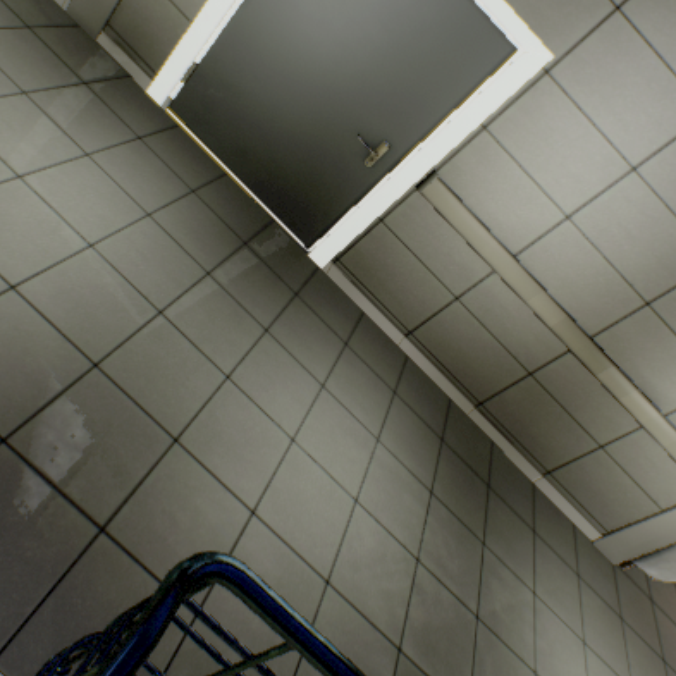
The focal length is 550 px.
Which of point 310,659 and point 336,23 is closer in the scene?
point 310,659

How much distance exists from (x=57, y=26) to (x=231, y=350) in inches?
105

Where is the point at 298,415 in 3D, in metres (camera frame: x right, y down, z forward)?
(-0.22, 0.42, 3.30)

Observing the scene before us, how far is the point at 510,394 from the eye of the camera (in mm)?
4373

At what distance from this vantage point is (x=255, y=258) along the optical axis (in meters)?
3.78

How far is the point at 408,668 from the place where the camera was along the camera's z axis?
293 cm

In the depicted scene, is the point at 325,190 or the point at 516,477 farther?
the point at 516,477

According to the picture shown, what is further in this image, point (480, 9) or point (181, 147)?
point (181, 147)

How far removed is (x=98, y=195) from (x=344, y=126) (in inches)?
64.4

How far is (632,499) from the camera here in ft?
14.9

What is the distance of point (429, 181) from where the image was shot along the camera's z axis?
362 centimetres

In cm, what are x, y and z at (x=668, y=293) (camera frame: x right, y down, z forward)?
(219, -31, 358)

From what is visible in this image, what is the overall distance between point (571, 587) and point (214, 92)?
4.43 m

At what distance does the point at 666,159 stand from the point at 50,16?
4223 millimetres

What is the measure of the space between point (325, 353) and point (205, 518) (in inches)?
56.8

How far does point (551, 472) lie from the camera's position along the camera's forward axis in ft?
15.2

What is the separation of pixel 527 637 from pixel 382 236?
270cm

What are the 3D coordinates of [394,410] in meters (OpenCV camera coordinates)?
(0.40, 0.47, 3.95)

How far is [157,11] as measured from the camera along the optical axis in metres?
3.61

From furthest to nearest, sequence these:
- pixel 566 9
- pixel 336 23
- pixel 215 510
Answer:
pixel 336 23 → pixel 566 9 → pixel 215 510

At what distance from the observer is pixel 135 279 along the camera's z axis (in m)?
2.99

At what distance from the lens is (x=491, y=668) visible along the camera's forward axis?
3.31 meters

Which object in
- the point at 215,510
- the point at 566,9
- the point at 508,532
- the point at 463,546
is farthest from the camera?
the point at 508,532
